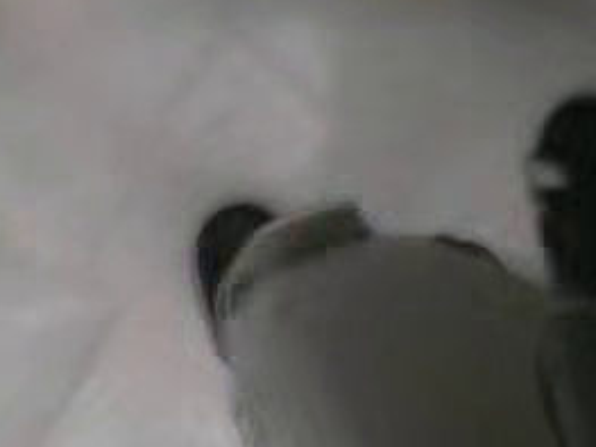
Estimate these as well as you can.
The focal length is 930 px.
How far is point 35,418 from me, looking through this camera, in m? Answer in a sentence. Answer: The camera is separated from point 35,418 by 0.58 m.
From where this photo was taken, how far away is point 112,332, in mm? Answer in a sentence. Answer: In this image, the depth of point 112,332 is roughly 577 mm.
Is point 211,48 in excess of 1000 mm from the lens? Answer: No.
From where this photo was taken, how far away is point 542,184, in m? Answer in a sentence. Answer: The distance from the camera to point 542,184 is 0.51 m.
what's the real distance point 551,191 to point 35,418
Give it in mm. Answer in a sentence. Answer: The distance of point 551,191 from point 35,418 is about 340 mm.
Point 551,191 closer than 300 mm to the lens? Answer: No.
